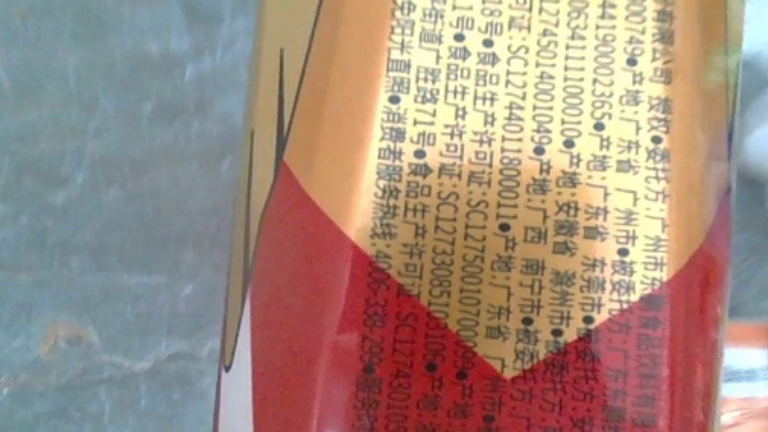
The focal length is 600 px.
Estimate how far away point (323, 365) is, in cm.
6.0
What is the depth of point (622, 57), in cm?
6.5
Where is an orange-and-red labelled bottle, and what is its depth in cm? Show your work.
Position in the image: (481, 306)
Edge pixels: (229, 276), (724, 305)
Apparent size = √((724 - 229)² + (305 - 276)²) = 496 px
Real size ≈ 5.4 cm
Distance from the camera = focal length × real size / apparent size = 600 × 5.4 / 496 = 6.5 cm
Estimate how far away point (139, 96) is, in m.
0.240
